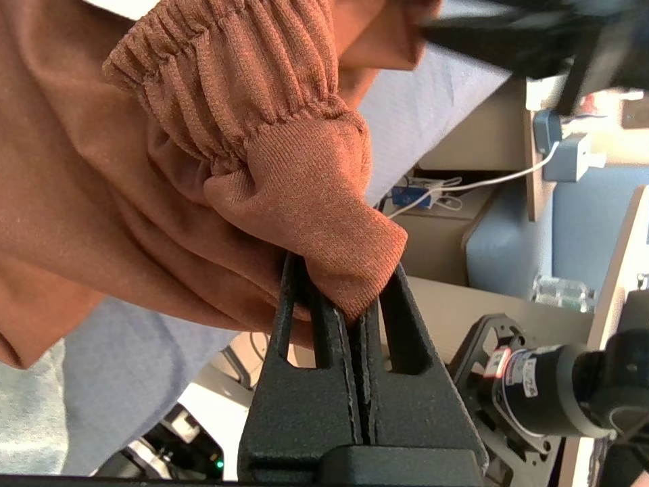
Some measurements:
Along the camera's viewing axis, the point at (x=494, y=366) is 43.0cm out.
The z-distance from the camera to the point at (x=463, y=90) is 58.0cm.
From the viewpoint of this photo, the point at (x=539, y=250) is 134.5cm away.
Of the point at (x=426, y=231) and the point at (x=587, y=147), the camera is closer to the point at (x=587, y=147).
